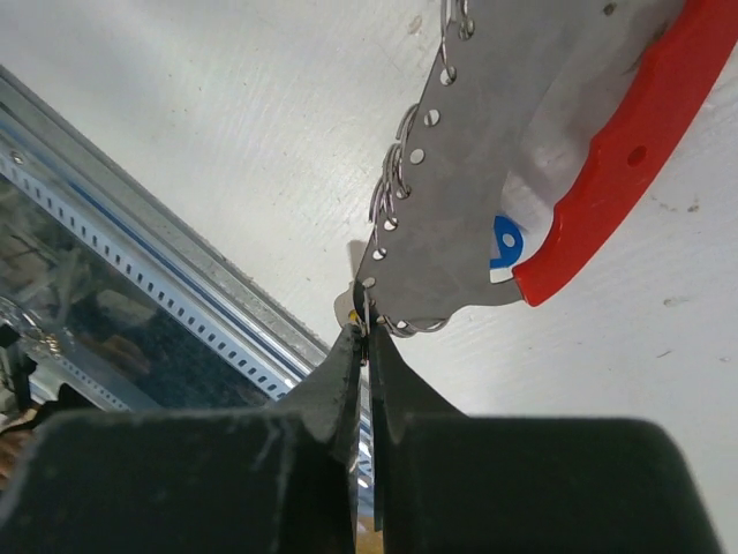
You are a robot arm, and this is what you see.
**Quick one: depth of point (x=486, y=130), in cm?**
13.0

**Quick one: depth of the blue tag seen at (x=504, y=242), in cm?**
18.6

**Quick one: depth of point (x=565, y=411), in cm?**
24.6

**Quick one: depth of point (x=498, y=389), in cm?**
25.9

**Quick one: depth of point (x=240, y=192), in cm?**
24.7

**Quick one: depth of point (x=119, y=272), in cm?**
37.6

